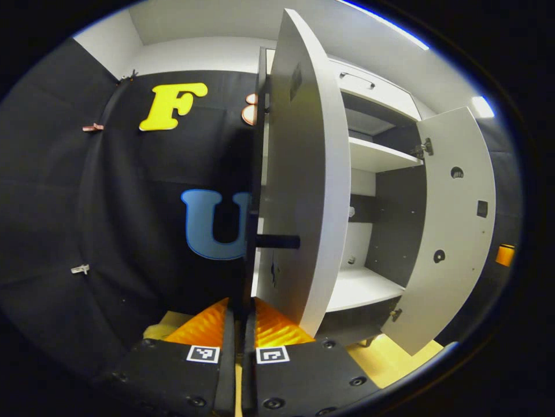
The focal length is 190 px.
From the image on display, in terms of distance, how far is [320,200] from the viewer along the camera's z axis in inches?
3.31

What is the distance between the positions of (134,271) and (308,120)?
263mm

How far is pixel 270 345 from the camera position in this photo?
0.209ft

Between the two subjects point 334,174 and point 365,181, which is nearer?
point 334,174

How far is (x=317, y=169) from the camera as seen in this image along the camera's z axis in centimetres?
8.7

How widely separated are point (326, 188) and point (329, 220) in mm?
16

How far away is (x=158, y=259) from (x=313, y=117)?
0.233 meters

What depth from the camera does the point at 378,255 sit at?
254 mm

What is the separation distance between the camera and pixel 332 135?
0.260 ft

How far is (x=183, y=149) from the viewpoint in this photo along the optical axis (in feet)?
0.652

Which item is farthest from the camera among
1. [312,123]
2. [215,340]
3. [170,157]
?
[170,157]

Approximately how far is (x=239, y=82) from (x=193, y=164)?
0.569 feet

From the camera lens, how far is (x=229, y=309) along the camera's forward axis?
101 mm

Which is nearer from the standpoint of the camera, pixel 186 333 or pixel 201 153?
pixel 186 333

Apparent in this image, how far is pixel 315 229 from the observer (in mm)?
87

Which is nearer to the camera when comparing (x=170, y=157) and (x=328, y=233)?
(x=328, y=233)

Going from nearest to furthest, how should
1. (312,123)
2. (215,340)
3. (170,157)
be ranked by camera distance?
(215,340) < (312,123) < (170,157)

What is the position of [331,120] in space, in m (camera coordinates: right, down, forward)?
(0.029, -0.048, 0.079)

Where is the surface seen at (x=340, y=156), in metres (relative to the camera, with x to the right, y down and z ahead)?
(0.031, -0.027, 0.081)

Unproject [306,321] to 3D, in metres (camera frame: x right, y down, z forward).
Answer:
(0.020, 0.070, 0.085)

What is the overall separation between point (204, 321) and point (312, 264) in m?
0.070

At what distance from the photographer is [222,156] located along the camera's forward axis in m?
0.217

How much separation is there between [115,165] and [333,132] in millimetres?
265
